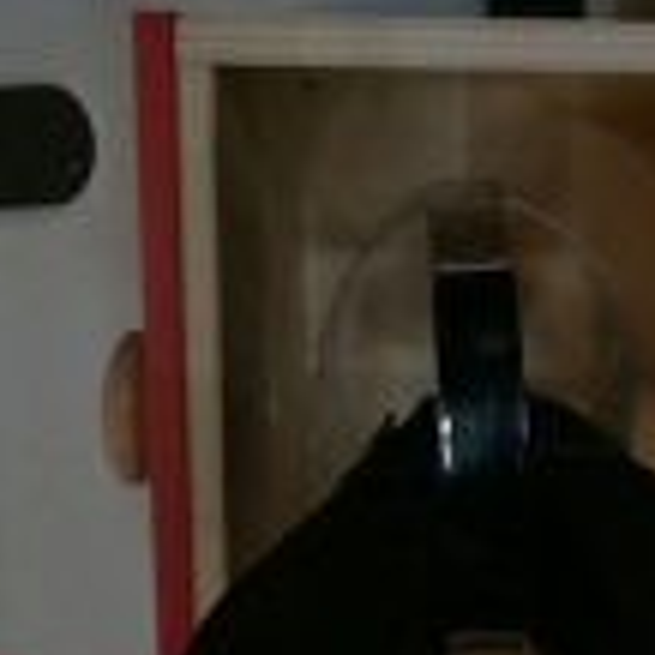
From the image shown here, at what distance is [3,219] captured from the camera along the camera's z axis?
245mm

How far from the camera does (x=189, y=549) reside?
0.515 feet

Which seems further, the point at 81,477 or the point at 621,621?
the point at 81,477

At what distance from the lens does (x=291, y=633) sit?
8.2cm

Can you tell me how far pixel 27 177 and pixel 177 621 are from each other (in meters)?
0.117

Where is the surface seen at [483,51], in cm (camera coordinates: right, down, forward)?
(2.3, -3.0, 13.5)

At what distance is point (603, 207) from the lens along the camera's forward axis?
0.223 meters

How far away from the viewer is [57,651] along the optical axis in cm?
25.9

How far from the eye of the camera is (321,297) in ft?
0.765

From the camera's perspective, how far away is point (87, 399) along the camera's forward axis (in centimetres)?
24.9

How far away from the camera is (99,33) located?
23.7cm

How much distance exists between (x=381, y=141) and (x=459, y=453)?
0.420 feet

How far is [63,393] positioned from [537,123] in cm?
13.1

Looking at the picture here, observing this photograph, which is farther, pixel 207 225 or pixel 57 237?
pixel 57 237

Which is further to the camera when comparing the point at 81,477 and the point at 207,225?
the point at 81,477

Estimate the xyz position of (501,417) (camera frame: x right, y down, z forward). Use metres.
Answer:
(0.020, 0.008, 0.108)

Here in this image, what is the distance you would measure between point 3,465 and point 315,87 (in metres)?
0.110
